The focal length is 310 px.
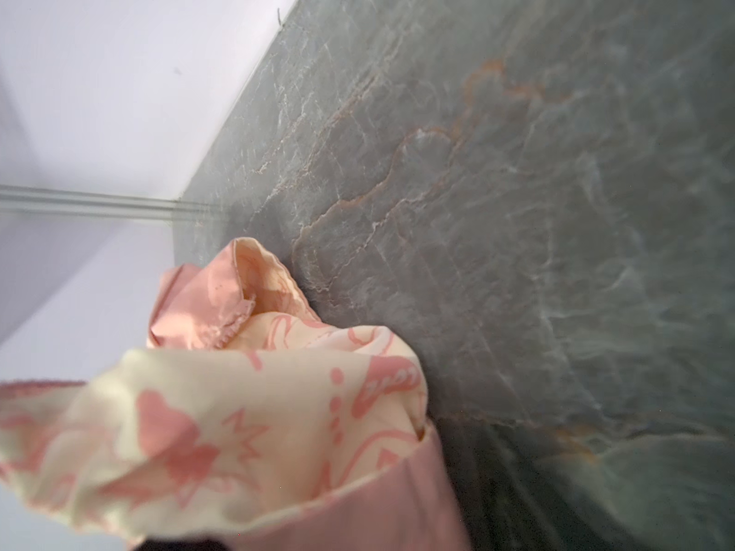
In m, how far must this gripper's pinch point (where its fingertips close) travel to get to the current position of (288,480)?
0.025

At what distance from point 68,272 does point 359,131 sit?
2.140ft

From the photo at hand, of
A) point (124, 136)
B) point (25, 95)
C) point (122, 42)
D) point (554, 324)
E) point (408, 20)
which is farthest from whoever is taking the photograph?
point (124, 136)

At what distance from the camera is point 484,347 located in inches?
3.87

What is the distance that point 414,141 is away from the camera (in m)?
0.117

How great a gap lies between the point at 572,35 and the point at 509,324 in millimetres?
73

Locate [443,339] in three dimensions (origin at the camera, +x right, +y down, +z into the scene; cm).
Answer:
(2.7, 2.1, 11.1)

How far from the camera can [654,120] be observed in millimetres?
64

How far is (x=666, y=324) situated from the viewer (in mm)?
65

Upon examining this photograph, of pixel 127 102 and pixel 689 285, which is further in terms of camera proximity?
pixel 127 102

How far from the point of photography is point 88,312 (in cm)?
55.3

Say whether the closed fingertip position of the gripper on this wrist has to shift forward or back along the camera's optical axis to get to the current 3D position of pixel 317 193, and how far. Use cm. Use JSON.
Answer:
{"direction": "forward", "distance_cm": 7.8}

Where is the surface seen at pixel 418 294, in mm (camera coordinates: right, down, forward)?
(20, 6, 118)

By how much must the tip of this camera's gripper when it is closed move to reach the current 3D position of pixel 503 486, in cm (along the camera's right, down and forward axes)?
(4.1, 1.3, 0.0)

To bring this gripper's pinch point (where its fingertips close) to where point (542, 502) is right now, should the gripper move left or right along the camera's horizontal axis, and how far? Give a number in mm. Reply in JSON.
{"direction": "right", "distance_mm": 48}

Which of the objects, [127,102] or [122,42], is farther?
[127,102]

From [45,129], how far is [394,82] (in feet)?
1.501

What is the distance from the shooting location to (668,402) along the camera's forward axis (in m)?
0.065

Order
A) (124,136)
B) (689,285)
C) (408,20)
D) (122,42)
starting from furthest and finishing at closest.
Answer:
(124,136) > (122,42) > (408,20) > (689,285)

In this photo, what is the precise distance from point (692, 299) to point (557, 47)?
0.064 meters

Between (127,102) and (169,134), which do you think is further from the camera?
(169,134)

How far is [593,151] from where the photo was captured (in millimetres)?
73

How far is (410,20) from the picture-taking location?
115 millimetres

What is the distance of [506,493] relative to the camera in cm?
9.6

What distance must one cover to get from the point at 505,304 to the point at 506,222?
23 millimetres

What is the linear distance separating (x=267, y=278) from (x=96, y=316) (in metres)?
0.561

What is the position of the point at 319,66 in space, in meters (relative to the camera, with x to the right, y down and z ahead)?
(-0.026, -0.107, 0.167)
